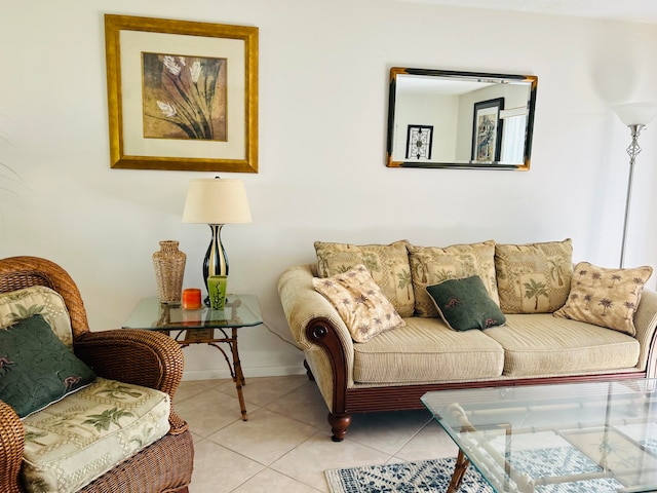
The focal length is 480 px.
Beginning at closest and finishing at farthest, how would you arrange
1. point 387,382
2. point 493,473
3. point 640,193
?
1. point 493,473
2. point 387,382
3. point 640,193

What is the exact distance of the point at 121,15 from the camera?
105 inches

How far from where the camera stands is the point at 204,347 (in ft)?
9.93

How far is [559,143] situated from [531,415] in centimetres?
216

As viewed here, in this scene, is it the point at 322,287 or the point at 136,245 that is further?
the point at 136,245

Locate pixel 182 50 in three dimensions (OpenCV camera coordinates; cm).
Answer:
(-84, -112, 276)

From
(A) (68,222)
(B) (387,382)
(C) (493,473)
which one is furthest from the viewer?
(A) (68,222)

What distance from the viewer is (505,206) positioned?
130 inches

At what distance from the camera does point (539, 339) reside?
97.1 inches

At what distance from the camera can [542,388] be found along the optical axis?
2041 mm

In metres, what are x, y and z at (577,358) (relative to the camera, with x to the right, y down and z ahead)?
(1.25, 0.56, 2.42)

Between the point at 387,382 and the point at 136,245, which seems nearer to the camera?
the point at 387,382

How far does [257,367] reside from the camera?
10.2 ft

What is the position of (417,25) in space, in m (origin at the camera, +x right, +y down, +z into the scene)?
(0.55, -1.38, 3.01)

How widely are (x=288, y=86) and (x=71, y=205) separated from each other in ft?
4.71

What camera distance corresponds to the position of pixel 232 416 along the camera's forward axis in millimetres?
2561

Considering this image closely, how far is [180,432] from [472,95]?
2622mm

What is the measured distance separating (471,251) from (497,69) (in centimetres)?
122

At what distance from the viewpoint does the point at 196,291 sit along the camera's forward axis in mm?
2514

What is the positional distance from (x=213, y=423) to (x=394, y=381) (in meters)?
0.96

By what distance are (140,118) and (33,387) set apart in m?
1.69

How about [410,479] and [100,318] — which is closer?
[410,479]

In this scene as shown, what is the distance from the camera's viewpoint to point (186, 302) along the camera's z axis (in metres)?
2.51
